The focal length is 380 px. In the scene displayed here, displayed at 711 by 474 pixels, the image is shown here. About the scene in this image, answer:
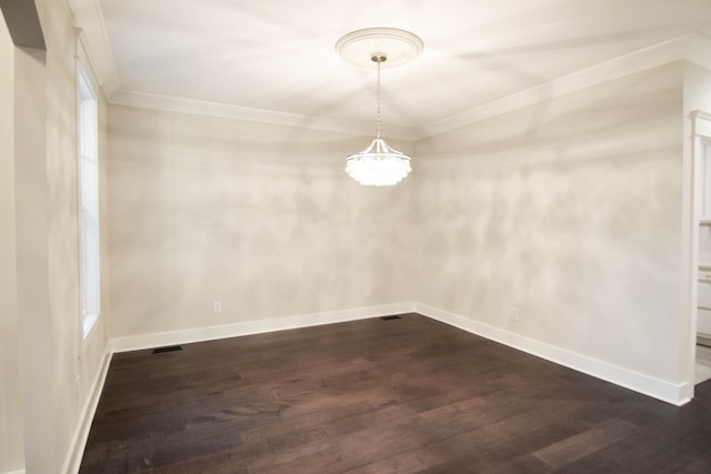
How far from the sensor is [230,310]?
14.0 ft

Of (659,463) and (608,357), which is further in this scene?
(608,357)

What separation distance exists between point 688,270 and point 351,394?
103 inches

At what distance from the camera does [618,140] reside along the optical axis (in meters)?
3.02

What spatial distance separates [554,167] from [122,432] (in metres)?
3.96

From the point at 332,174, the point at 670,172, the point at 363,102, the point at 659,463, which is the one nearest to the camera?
the point at 659,463

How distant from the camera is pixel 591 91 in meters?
3.19

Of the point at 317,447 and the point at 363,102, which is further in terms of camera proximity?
the point at 363,102

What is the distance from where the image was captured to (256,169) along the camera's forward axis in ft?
14.3

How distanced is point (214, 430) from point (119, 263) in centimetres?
221

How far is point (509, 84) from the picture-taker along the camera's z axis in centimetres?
347

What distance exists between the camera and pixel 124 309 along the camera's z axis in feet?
12.4

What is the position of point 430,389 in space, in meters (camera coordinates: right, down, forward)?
(0.59, 1.20, 2.98)

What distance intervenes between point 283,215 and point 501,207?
2.48 metres

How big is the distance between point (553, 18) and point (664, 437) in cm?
267

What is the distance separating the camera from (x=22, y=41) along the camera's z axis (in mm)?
1535

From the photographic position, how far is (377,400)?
279cm

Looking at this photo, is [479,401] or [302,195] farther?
[302,195]

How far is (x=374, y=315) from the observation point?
5152 mm

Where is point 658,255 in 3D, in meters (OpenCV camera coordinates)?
(2.24, 0.14, 2.79)

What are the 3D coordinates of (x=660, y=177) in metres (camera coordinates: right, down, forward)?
(2.24, -0.44, 2.77)

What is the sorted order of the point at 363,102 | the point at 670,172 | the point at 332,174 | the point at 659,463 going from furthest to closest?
the point at 332,174, the point at 363,102, the point at 670,172, the point at 659,463

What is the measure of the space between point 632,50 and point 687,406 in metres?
2.60
